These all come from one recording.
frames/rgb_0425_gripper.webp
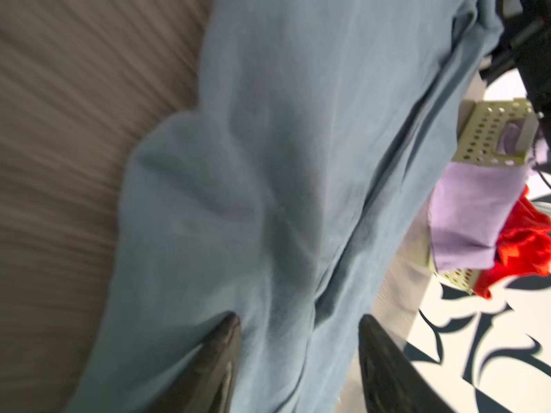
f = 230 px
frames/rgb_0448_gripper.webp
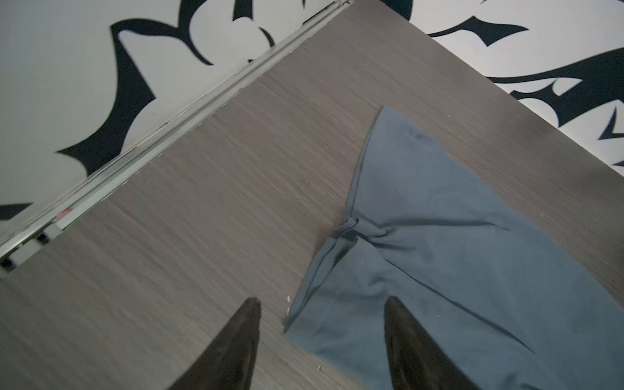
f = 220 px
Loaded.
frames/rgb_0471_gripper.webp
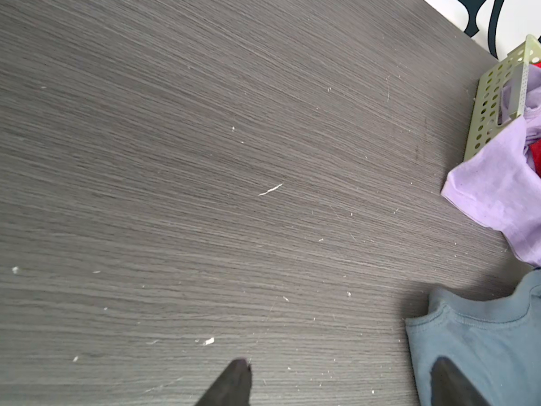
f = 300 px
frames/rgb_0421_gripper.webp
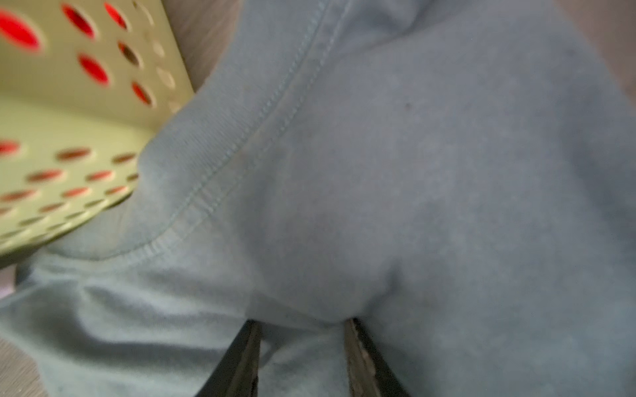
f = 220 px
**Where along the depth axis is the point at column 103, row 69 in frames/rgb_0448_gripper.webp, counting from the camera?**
It's 23.1cm away.

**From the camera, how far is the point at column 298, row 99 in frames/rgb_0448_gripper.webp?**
Looks like 32.9cm.

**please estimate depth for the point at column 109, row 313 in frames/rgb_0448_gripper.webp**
Around 19.8cm.

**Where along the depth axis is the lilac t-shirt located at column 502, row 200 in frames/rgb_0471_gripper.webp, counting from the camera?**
31.3cm from the camera.

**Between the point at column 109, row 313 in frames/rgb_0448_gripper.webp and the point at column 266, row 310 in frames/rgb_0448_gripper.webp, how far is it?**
Looks like 14.0cm.

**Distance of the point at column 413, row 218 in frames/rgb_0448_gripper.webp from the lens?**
About 29.3cm from the camera.

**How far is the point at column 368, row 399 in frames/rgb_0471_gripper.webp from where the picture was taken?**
Roughly 25.3cm from the viewpoint.

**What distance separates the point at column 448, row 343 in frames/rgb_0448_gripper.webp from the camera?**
It's about 24.5cm away.

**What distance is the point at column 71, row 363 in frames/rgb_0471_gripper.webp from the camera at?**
20.4cm from the camera.

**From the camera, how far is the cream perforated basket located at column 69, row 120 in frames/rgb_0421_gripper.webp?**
I'd estimate 5.8cm.

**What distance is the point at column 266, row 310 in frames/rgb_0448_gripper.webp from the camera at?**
That's 22.2cm.

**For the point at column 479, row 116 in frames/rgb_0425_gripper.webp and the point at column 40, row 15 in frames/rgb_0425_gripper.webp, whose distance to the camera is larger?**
The point at column 479, row 116 in frames/rgb_0425_gripper.webp is further away.

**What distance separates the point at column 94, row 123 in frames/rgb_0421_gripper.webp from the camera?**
Depth: 6.3cm.

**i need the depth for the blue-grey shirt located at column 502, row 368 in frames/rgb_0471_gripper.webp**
29.3cm from the camera.

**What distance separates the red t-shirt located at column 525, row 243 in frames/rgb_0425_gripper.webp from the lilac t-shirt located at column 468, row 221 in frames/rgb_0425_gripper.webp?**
approx 7.4cm

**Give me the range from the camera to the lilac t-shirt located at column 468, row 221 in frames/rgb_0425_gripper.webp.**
31.3cm from the camera.

